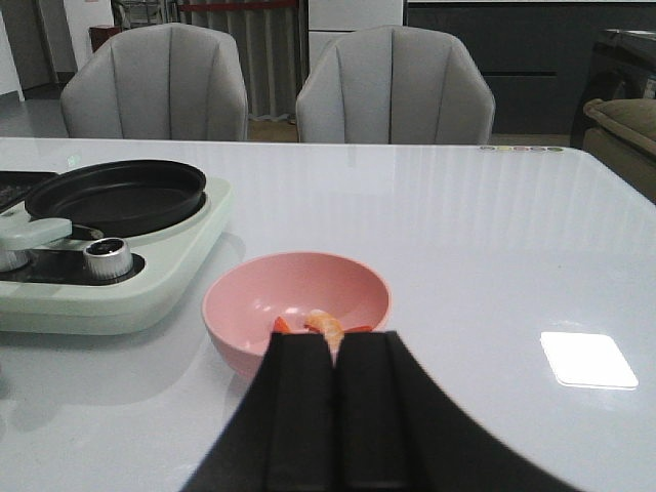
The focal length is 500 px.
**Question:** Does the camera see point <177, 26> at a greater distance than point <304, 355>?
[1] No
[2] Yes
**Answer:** 2

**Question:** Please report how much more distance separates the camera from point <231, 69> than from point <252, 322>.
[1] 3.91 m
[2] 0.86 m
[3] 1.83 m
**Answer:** 2

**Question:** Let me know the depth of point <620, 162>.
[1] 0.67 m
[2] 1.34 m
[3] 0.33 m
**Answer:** 2

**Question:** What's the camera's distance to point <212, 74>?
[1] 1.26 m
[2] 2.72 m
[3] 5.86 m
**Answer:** 1

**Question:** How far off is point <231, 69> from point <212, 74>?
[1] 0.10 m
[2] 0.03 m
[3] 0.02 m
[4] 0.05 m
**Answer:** 4

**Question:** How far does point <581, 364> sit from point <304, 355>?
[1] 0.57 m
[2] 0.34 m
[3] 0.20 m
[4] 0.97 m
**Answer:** 2

